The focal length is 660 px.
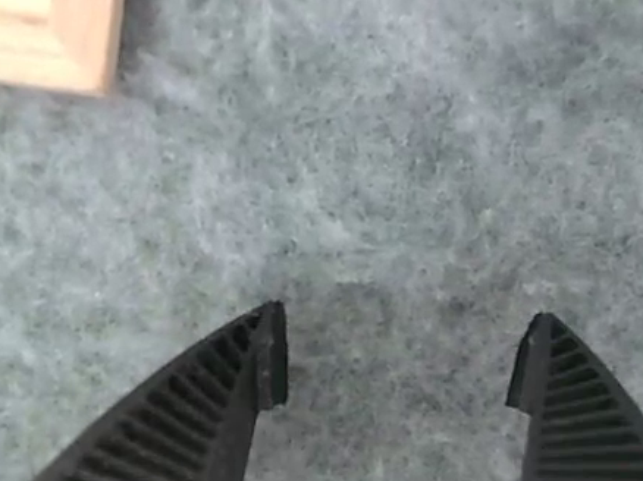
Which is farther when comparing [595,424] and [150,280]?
[150,280]

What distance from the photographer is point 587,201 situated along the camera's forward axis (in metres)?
0.133

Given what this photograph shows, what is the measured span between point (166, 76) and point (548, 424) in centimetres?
8.3

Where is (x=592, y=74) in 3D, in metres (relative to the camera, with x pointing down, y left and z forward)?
(-0.033, -0.053, 0.130)

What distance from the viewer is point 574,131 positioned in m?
0.130

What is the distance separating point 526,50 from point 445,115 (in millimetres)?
20

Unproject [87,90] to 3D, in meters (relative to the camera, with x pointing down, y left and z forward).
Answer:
(-0.024, 0.038, 0.108)

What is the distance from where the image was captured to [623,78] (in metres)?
0.131

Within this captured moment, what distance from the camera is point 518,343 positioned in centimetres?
13.3

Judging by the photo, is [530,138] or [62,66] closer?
[62,66]

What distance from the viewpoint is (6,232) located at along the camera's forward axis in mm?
115

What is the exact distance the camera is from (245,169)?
0.397 feet

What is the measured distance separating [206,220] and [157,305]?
0.058 feet

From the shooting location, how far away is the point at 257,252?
0.123 m

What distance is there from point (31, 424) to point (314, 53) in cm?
8.3

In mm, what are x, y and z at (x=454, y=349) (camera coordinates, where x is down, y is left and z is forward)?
(21, -26, 131)

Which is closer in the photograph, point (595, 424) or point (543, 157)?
point (595, 424)

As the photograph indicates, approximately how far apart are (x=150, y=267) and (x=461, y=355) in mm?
62

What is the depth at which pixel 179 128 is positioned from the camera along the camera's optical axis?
11.8 cm

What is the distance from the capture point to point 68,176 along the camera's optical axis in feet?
0.380

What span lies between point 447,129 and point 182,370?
0.065 meters
